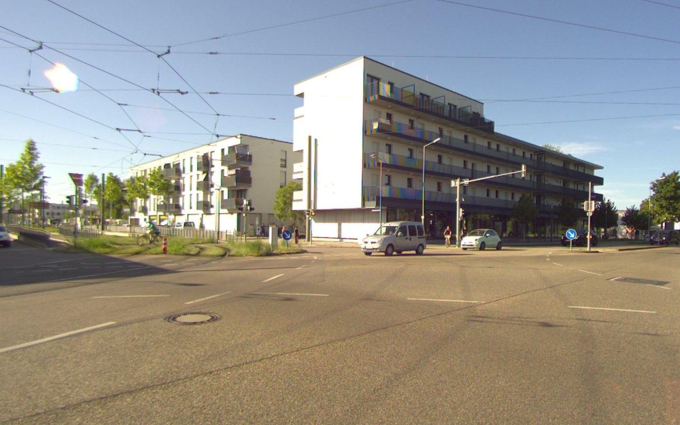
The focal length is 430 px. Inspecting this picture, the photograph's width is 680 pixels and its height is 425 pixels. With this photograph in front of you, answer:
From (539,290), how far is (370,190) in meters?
31.5

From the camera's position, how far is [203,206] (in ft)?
216

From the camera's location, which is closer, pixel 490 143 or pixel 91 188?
pixel 490 143

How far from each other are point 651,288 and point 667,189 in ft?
206

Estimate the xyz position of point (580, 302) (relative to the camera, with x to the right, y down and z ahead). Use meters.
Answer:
(4.53, 1.63, 7.85)

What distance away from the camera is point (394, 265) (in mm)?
12918

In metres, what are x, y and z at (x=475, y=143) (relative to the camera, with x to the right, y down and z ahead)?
(16.61, -8.08, 52.14)

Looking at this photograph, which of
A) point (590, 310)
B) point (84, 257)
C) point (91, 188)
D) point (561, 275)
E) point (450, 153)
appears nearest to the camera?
point (590, 310)

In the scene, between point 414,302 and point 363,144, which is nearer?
point 414,302

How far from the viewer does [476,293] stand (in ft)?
28.5

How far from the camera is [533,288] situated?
9346mm

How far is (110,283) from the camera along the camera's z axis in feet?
35.1

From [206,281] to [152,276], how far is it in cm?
258

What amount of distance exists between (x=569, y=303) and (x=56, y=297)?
9626 mm

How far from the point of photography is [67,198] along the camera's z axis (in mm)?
27295

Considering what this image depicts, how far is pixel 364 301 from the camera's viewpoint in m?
7.62

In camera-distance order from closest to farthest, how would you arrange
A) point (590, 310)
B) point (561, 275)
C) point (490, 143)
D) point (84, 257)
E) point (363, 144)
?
point (590, 310) → point (561, 275) → point (84, 257) → point (363, 144) → point (490, 143)

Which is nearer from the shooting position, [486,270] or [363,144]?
[486,270]

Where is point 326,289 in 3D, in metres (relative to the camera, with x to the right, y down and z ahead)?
(-0.27, 1.50, 8.61)

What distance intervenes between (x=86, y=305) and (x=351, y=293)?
4.59 meters

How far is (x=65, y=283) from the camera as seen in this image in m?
10.8

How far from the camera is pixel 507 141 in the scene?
57342mm

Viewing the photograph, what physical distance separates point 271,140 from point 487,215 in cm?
3133
